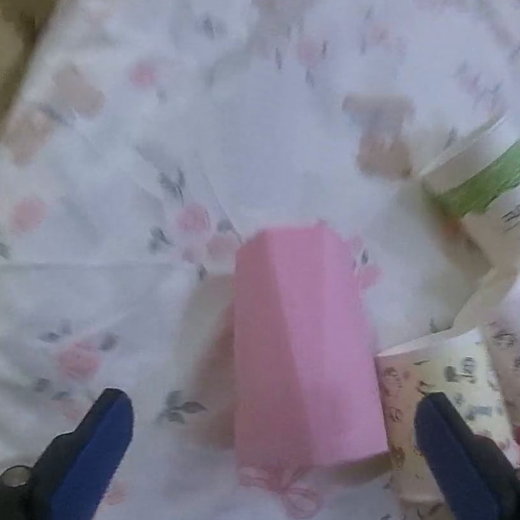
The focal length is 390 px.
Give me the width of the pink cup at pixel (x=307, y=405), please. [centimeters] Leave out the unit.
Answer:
5.7
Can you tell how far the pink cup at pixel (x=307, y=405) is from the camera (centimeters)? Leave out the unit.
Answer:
13.6
